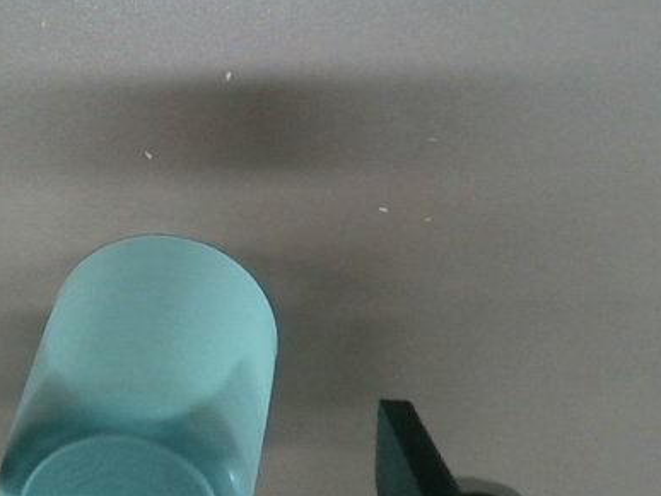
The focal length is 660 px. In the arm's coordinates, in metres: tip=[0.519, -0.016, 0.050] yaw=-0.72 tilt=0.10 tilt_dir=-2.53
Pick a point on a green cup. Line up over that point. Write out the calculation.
Green cup: at (146, 421)
Spot straight below the gripper: (189, 416)
Error right in the image ≈ -0.008 m
Error up in the image ≈ 0.015 m
Image right, in the arm's axes = (cos(yaw), sin(yaw)) = (cos(-0.72), sin(-0.72)) = (0.752, -0.659)
Image up, in the arm's axes = (-sin(yaw), cos(yaw)) = (0.659, 0.752)
Move = error right × image right + error up × image up = -0.008 × (0.752, -0.659) + 0.015 × (0.659, 0.752) = (0.004, 0.017) m
Target = tip + move = (0.519, -0.016) + (0.004, 0.017) = (0.523, 0.001) m
Distance to move = √(0.004² + 0.017²) = 0.017 m
Already lined up (within 0.02 m)? 0.017 < 0.02, so yes
